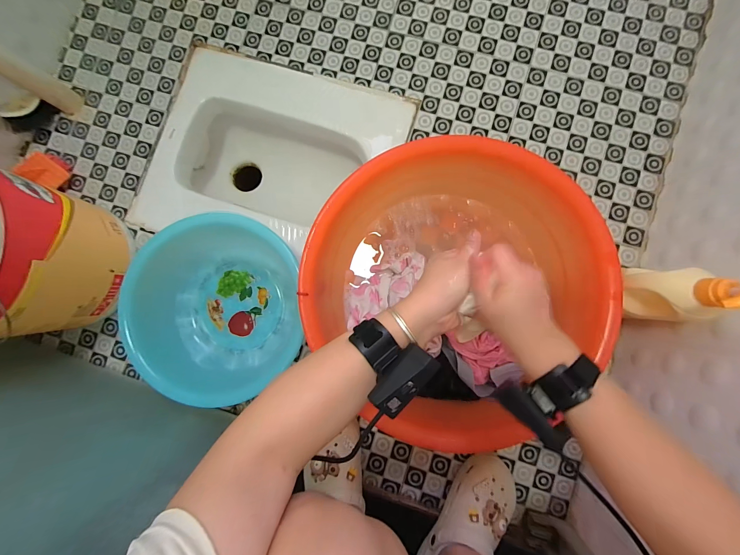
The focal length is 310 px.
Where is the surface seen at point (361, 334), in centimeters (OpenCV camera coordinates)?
(-0.9, 5.9, 32.4)

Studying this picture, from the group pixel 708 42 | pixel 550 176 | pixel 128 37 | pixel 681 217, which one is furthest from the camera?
pixel 128 37

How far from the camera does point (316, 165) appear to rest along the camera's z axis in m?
0.84

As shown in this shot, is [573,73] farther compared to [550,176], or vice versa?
[573,73]

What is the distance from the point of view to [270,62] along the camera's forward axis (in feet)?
2.24

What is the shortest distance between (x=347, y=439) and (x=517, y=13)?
0.92m

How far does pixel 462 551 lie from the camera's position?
1.603ft

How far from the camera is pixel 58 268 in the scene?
525 millimetres

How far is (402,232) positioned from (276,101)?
0.41m

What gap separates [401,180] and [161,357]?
55.1 cm

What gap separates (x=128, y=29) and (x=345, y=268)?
740 millimetres

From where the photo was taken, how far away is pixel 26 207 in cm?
46.7

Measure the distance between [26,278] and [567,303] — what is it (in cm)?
86.2

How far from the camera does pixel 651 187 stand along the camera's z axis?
613 millimetres

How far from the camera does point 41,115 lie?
0.69 m

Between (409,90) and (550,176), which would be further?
(409,90)

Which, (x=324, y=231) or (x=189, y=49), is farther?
(x=189, y=49)

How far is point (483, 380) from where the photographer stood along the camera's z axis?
530 mm

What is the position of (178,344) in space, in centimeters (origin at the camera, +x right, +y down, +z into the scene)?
(-37.2, 13.0, 61.0)

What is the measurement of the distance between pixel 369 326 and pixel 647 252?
1.945ft

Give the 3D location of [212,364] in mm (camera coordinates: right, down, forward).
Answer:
(-307, 169, 612)

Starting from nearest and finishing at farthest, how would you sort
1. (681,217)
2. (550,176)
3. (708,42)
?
1. (550,176)
2. (681,217)
3. (708,42)

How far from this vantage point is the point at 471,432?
0.48 metres
